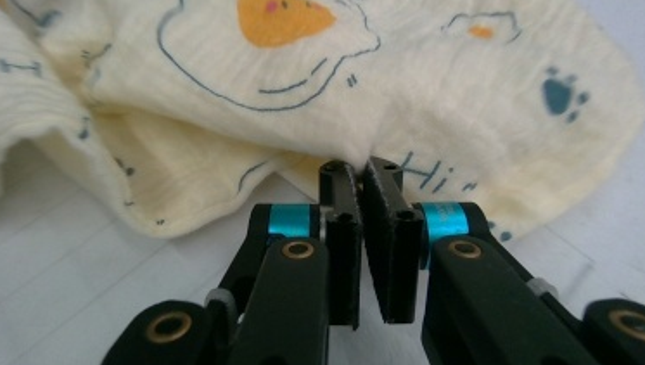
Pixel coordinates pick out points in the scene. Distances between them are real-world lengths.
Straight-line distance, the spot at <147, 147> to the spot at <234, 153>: 2.8 cm.
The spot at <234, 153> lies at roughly 11.2 cm from the camera.
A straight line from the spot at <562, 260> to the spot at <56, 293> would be 15.8 cm long.
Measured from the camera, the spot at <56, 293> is 11.4 cm away.
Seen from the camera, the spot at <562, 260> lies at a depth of 11.8 cm.
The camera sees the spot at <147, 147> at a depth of 11.5 cm.
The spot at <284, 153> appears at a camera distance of 11.3 cm.
